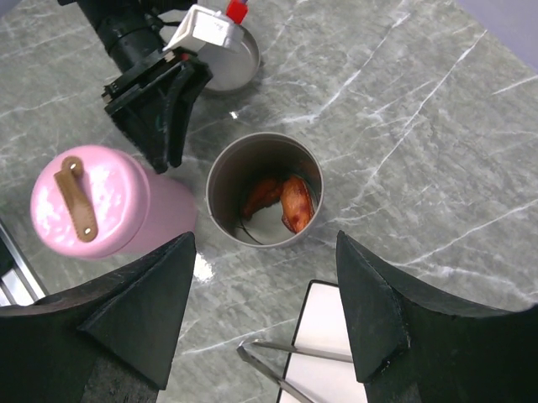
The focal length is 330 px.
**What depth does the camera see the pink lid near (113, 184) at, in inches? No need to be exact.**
I'd say 12 in.

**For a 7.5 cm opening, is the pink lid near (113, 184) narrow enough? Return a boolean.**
False

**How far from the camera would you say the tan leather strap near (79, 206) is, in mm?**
Roughly 286 mm.

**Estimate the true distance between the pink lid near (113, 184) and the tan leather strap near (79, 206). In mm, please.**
Around 33 mm.

